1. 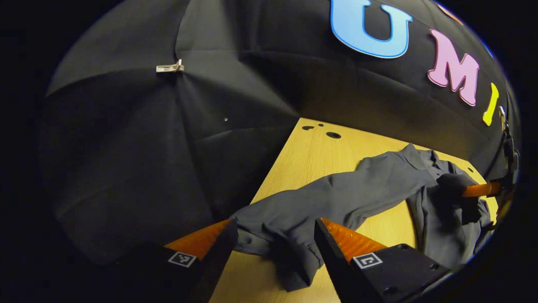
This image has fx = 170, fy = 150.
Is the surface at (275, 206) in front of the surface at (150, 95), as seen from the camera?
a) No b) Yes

b

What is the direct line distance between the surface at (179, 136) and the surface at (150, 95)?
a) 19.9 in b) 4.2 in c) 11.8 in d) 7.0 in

d

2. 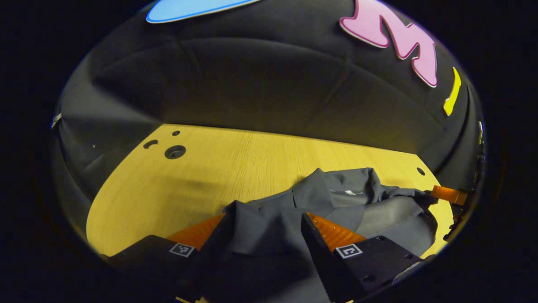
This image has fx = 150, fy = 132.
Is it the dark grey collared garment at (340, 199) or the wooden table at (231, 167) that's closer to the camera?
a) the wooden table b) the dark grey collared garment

b

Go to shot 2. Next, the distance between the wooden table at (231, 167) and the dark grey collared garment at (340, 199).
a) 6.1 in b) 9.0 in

b

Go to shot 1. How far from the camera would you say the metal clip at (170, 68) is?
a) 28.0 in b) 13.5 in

b

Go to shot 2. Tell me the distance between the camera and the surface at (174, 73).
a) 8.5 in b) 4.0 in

a

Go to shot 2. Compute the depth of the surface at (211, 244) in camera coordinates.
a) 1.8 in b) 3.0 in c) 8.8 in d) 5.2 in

b

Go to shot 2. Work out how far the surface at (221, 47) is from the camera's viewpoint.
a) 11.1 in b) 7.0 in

b

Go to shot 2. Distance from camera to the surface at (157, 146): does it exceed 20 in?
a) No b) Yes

a

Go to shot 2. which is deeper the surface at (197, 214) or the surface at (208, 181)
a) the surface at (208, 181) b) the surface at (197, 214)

a

